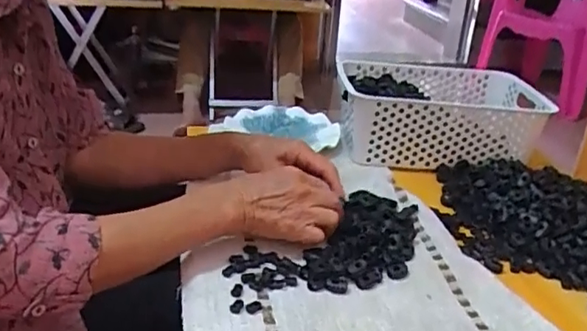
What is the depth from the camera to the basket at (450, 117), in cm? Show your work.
Edge pixels: (341, 94), (558, 110)
Actual size across the view ≈ 35.4 cm
Size in the image = √((558 − 341)² + (110 − 94)²) = 218 px
Focal length ≈ 570 px
Distance = focal length × actual size / size in the image = 570 × 35.4 / 218 = 92.6 cm
